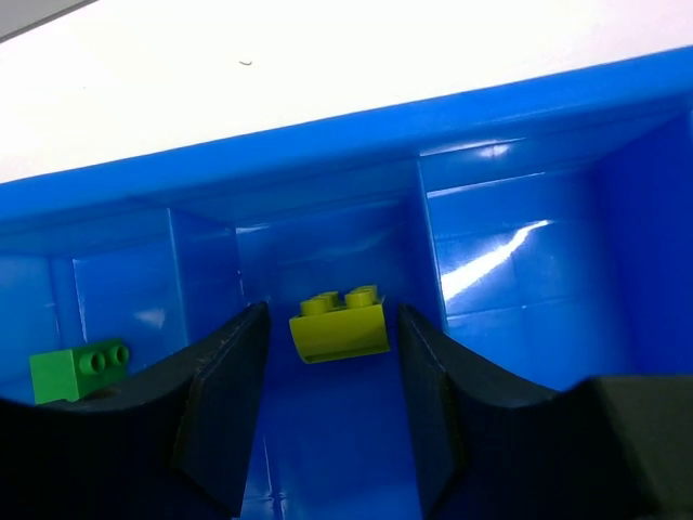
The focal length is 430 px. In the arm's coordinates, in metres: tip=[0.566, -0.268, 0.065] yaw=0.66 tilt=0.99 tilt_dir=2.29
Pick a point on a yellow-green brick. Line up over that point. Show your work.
Yellow-green brick: pixel (332, 329)
Spot straight below the gripper: (331, 313)
Offset right in the image ≈ 0.001 m
Offset up in the image ≈ -0.005 m
Image right, in the arm's axes = (cos(yaw), sin(yaw)) = (cos(0.66), sin(0.66)) = (0.790, 0.613)
Image up, in the arm's axes = (-sin(yaw), cos(yaw)) = (-0.613, 0.790)
Move = offset right · image right + offset up · image up = 0.001 · (0.790, 0.613) + (-0.005) · (-0.613, 0.790) = (0.004, -0.003) m
New position = tip + move = (0.566, -0.268) + (0.004, -0.003) = (0.570, -0.271) m
Distance to move = √(0.004² + (-0.003)²) = 0.005 m
Lined up before the move (within 0.02 m)? 0.005 < 0.02, so yes
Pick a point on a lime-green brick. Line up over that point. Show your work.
Lime-green brick: pixel (68, 374)
Spot straight below the gripper: (331, 313)
Offset right in the image ≈ -0.105 m
Offset up in the image ≈ -0.023 m
Image right, in the arm's axes = (cos(yaw), sin(yaw)) = (cos(0.66), sin(0.66)) = (0.790, 0.613)
Image up, in the arm's axes = (-sin(yaw), cos(yaw)) = (-0.613, 0.790)
Move = offset right · image right + offset up · image up = -0.105 · (0.790, 0.613) + (-0.023) · (-0.613, 0.790) = (-0.069, -0.083) m
New position = tip + move = (0.566, -0.268) + (-0.069, -0.083) = (0.497, -0.351) m
Distance to move = √((-0.069)² + (-0.083)²) = 0.108 m
Lined up before the move (within 0.02 m)? 0.108 ≥ 0.02, so no
